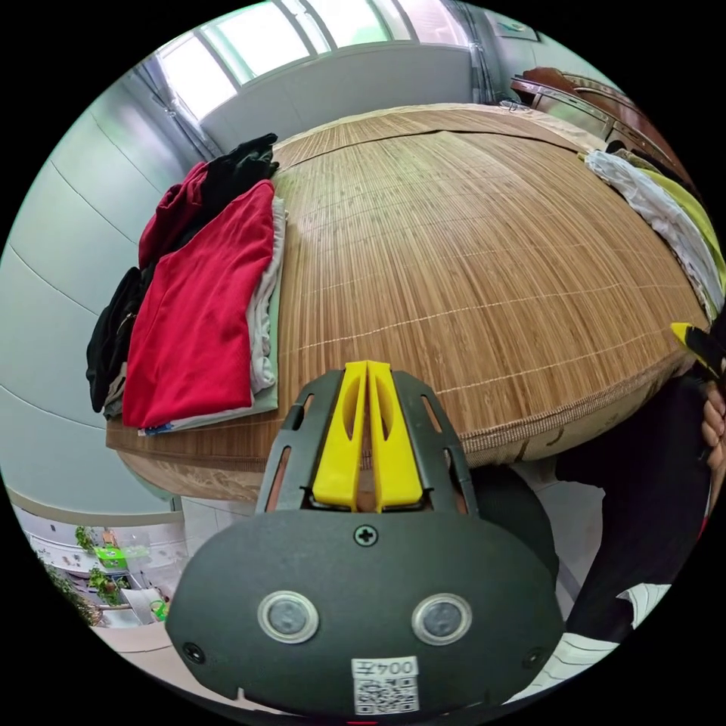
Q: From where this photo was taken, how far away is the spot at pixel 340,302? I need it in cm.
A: It's roughly 25.3 cm from the lens.
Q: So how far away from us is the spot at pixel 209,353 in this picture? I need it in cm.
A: I'd say 22.1 cm.
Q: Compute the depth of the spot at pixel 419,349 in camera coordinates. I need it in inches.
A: Its depth is about 8.1 in.
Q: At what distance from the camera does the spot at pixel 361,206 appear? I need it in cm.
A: 31.9 cm, roughly.
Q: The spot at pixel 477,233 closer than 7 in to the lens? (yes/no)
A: no
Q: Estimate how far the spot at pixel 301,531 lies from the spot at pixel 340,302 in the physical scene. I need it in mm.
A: Around 242 mm, point to point.
